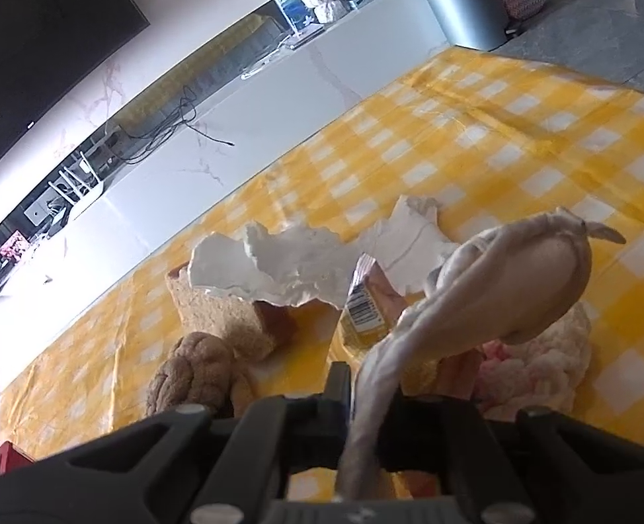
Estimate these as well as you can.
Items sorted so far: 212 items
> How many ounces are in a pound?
16 ounces
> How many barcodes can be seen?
There is one barcode.
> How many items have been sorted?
212 items have been sorted so far.
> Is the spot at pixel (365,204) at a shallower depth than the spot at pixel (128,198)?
Yes
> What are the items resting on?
A yellow and white checkered tablecloth
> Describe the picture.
A black gripper holds a limp, pale cloth-like item above a checkered cloth with a crumpled white sheet, a sponge-like block, a brown bundle and a wrapped package, near a white marble-look unit and a dark screen.
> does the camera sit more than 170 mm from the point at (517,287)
No
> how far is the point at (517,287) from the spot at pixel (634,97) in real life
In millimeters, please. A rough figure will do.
About 347 mm
